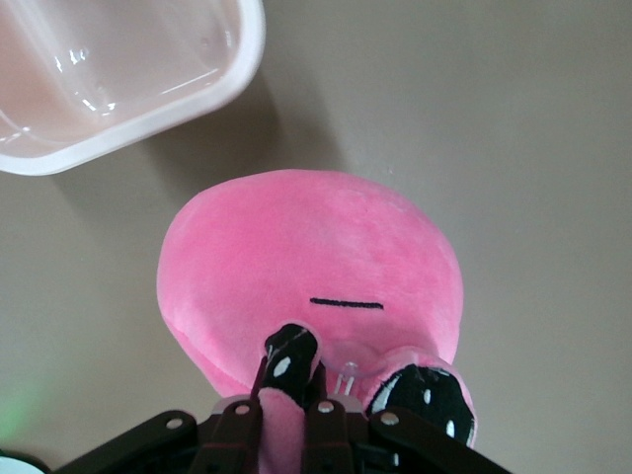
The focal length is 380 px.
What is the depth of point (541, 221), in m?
0.483
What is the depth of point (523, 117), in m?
0.432
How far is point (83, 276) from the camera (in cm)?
44.8
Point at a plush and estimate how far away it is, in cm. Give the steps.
Pixel: (303, 269)
Edges: (177, 338), (461, 294)
Apparent span = sqrt((461 - 177)**2 + (338 - 294)**2) = 287 px
Real span ~ 14.6 cm
Distance = focal length * real span / apparent span = 380 * 14.6 / 287 = 19.3 cm
